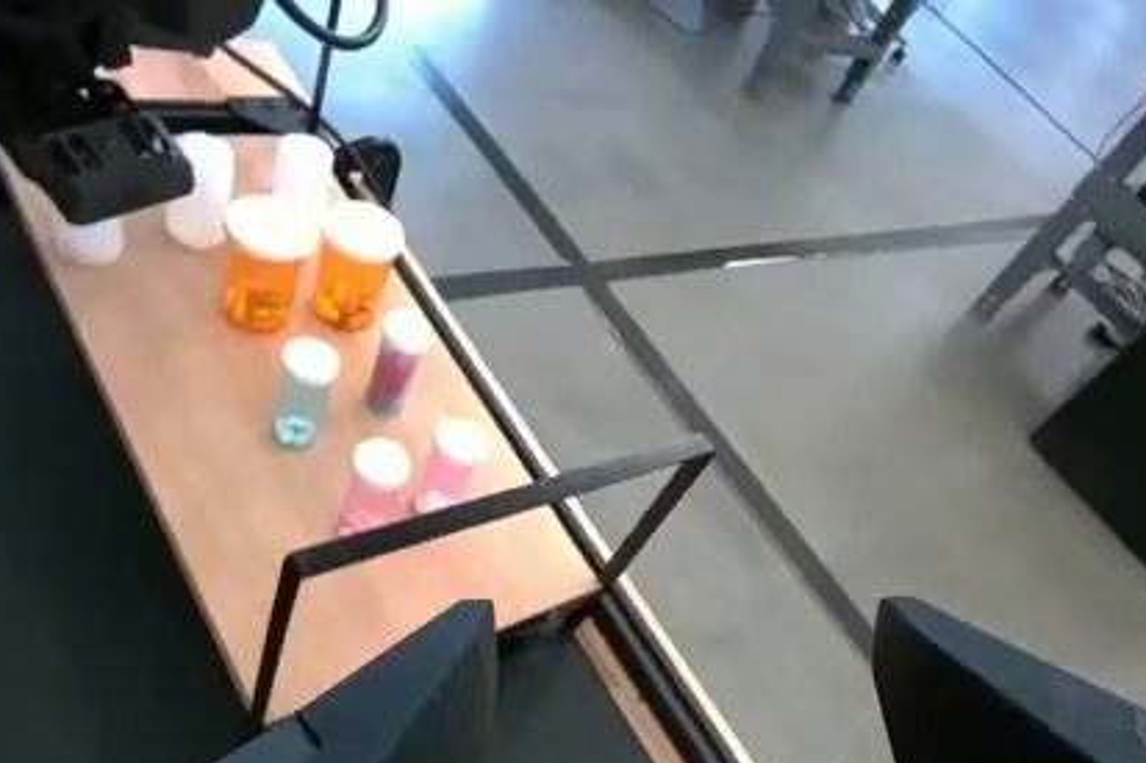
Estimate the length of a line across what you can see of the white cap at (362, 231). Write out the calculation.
Physical span ~ 4.3 cm
Opposite edges: (323, 231), (400, 231)
Span in pixels = 400 - 323 = 77 px
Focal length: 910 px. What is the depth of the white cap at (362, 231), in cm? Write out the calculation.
Depth = focal length * physical span / span in pixels = 910 * 4.3 / 77 = 50.8 cm
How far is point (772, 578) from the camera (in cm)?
182.7
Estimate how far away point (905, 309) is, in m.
2.71
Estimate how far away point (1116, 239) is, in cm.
244.3
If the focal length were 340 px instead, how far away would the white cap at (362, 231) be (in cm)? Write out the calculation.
Depth = focal length * physical span / span in pixels = 340 * 4.3 / 77 = 19.0 cm
